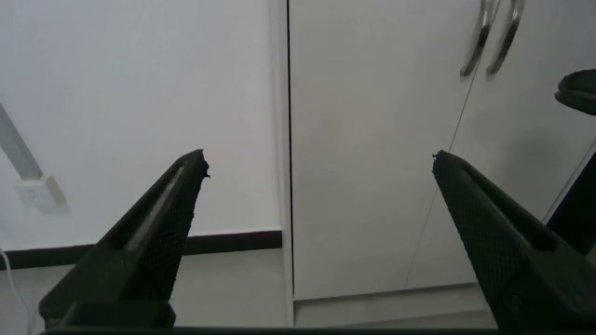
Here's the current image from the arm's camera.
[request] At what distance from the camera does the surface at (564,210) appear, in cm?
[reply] It's roughly 51.5 centimeters from the lens.
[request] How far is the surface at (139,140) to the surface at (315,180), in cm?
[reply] Approximately 41.2 centimeters.
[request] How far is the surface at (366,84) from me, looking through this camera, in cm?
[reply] The surface at (366,84) sits about 35.4 centimeters away.
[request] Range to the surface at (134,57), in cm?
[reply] Maybe 54.2 centimeters.
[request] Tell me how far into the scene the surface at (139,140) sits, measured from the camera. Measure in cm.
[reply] About 62.4 centimeters.
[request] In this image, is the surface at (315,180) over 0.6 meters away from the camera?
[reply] nope
